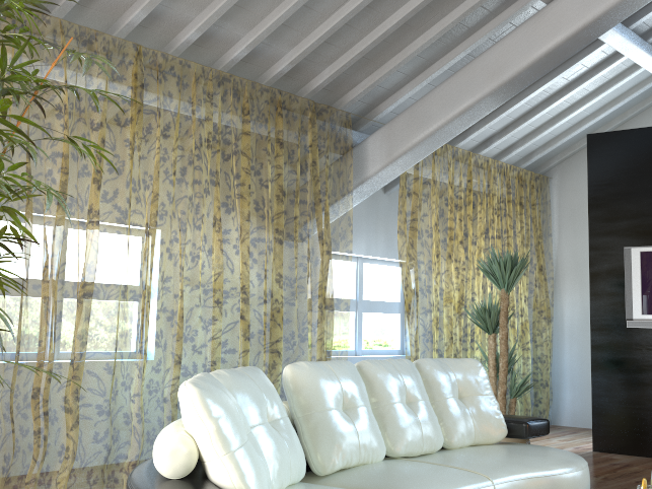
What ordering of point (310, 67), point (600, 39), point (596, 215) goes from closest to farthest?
point (310, 67) → point (600, 39) → point (596, 215)

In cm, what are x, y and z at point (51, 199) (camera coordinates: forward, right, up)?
(313, -95, 16)

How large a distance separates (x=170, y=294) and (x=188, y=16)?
5157 millimetres

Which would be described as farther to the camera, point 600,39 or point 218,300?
point 218,300

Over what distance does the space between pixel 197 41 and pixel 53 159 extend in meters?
4.65

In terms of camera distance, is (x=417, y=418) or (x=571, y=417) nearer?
(x=417, y=418)

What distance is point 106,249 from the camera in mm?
9916

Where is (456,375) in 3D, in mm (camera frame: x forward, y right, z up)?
(4417, 637, -637)

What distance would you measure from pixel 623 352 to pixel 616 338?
124mm

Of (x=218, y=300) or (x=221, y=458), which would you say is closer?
(x=221, y=458)

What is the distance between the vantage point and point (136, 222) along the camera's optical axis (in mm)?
9783

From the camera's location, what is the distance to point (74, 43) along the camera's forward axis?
32.1 ft

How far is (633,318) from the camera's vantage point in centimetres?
713

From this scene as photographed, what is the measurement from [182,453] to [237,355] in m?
7.97

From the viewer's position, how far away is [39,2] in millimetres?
3295

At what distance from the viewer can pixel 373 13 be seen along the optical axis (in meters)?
6.03

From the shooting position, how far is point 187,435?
2525 mm

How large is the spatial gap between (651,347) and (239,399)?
493cm

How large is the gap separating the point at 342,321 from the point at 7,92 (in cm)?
907

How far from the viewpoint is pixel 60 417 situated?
30.0 ft

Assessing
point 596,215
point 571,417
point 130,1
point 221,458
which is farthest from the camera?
point 571,417

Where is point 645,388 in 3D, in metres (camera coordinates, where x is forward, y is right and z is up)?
(7.08, 2.50, -1.12)

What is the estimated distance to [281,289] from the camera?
13116 mm
